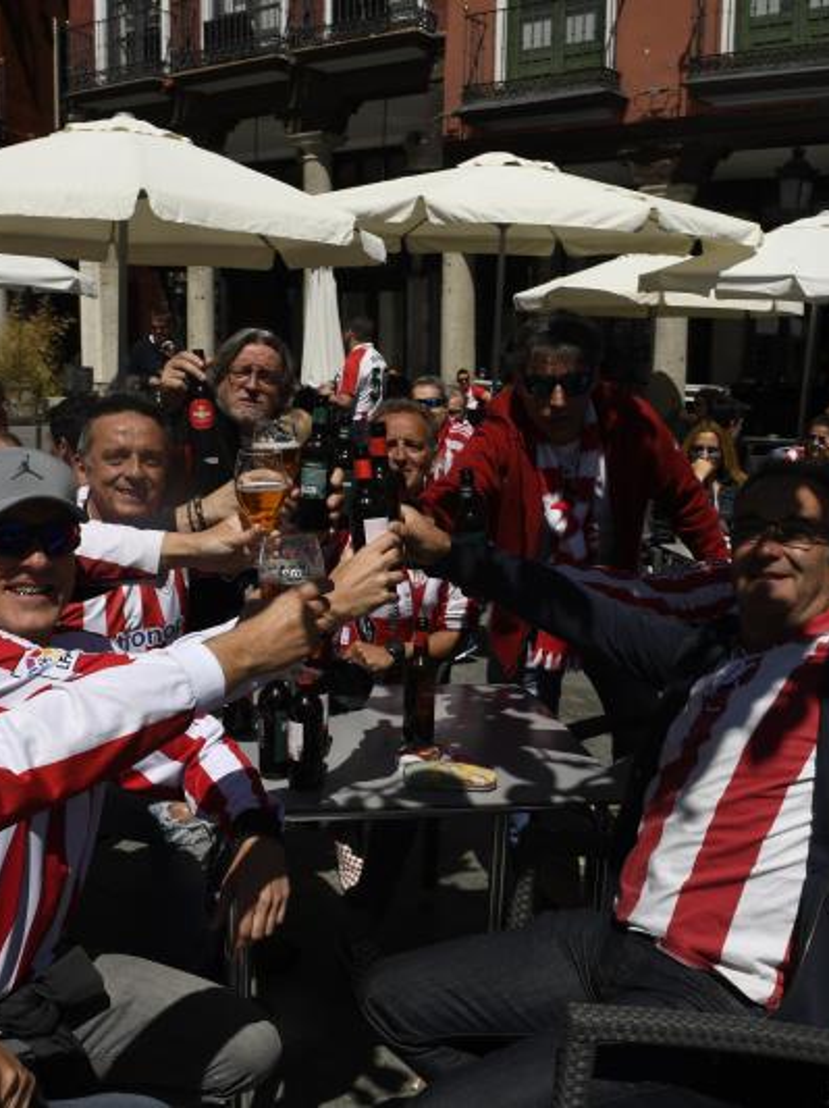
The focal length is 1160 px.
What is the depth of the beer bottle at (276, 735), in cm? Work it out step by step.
Opposite edges: (275, 681), (275, 777)
True size ≈ 24.0 cm
Apparent size = 777 - 681 = 96 px
Depth = focal length · true size / apparent size = 1160 · 24.0 / 96 = 290.0 cm
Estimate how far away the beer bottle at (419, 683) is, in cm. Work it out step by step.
Opposite edges: (423, 631), (417, 752)
True size ≈ 33.0 cm
Apparent size = √((423 - 417)² + (752 - 631)²) = 121 px
Depth = focal length · true size / apparent size = 1160 · 33.0 / 121 = 316.4 cm
